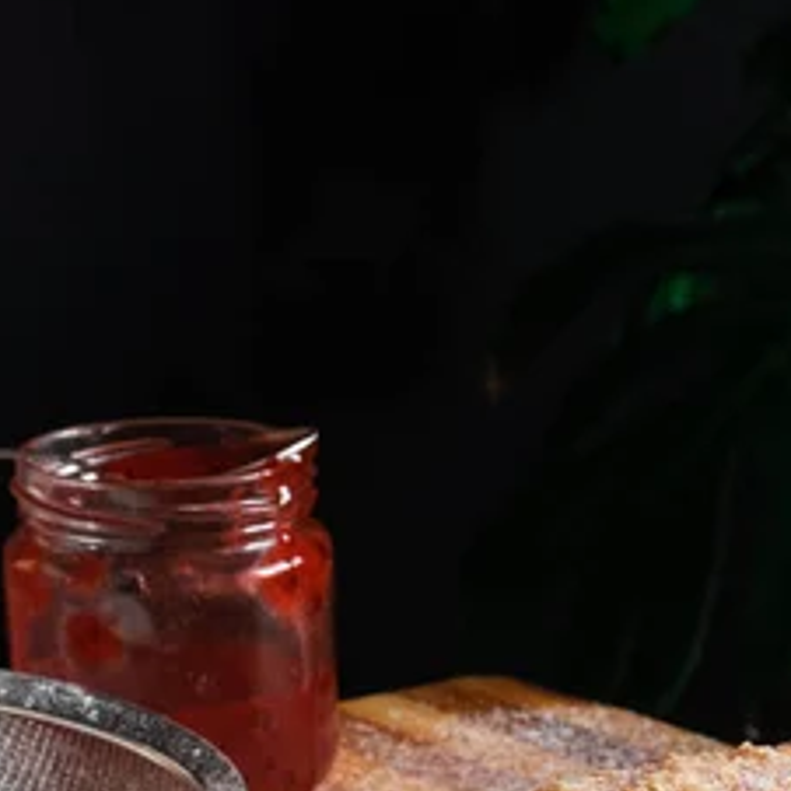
Measure the point at (628, 96) to the glass jar at (183, 586), straight line. Use cm. 41.8
Camera-to-glass jar at (183, 586) range (cm)? 75.2
Is the point at (628, 96) nearer than 260 centimetres to the camera or not? Answer yes or no. Yes
What is the distance between the camera and the point at (666, 547) (cm)? 99.9
Has the point at (337, 341) got more than 43 centimetres of space between it and the camera? Answer yes or no. Yes
Give me the range from the camera to the point at (344, 393). Use cm. 108.7
